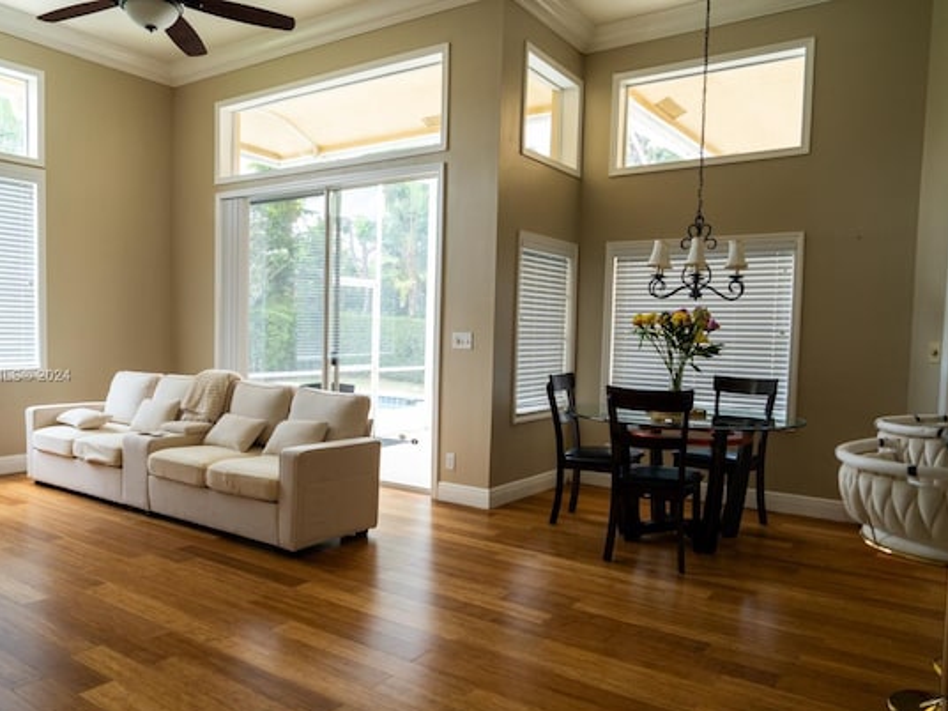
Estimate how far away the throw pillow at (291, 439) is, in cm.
444.5
